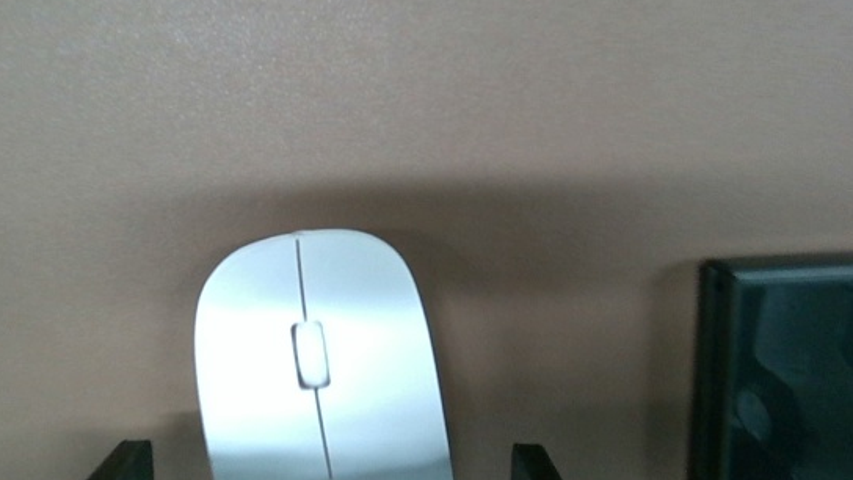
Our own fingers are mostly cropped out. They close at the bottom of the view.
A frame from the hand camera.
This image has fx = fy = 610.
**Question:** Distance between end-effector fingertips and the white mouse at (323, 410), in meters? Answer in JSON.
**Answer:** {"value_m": 0.023}

